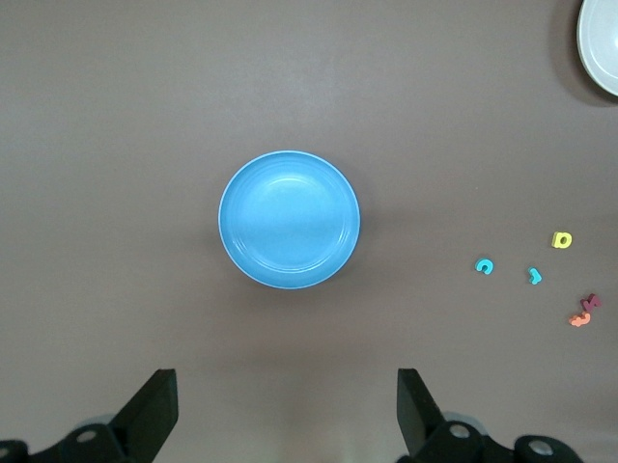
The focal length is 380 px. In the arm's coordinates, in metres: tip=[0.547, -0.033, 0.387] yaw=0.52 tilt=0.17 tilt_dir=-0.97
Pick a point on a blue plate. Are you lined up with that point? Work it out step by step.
Blue plate: at (289, 219)
Spot straight below the gripper: (300, 210)
Offset right in the image ≈ -0.016 m
Offset up in the image ≈ -0.013 m
Image right, in the arm's axes = (cos(yaw), sin(yaw)) = (cos(0.52), sin(0.52)) = (0.868, 0.497)
Image up, in the arm's axes = (-sin(yaw), cos(yaw)) = (-0.497, 0.868)
Move = offset right × image right + offset up × image up = -0.016 × (0.868, 0.497) + (-0.013) × (-0.497, 0.868) = (-0.007, -0.019) m
Goal = tip + move = (0.547, -0.033) + (-0.007, -0.019) = (0.540, -0.052) m
Length of the move = √((-0.007)² + (-0.019)²) = 0.02025 m
Lined up (within 0.02 m)? 0.02025 ≥ 0.02, so no
